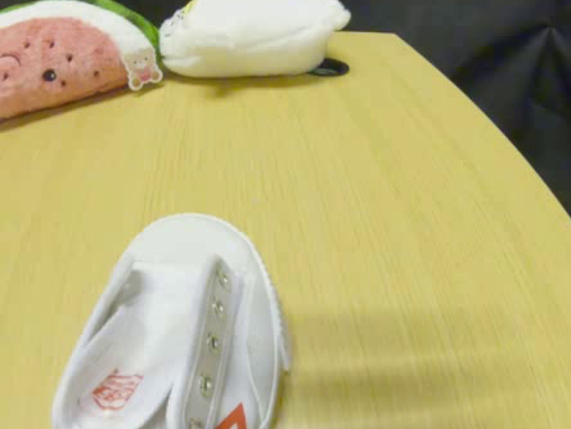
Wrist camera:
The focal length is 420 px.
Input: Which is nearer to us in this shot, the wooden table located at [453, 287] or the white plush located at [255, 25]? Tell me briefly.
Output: Going with the wooden table.
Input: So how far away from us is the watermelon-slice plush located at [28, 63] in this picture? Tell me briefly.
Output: About 0.33 m.
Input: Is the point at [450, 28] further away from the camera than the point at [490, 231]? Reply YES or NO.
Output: YES
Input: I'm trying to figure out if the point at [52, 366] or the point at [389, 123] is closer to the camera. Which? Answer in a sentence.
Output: The nearer one is the point at [52, 366].
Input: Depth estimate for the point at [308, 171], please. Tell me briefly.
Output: Maybe 0.30 m.
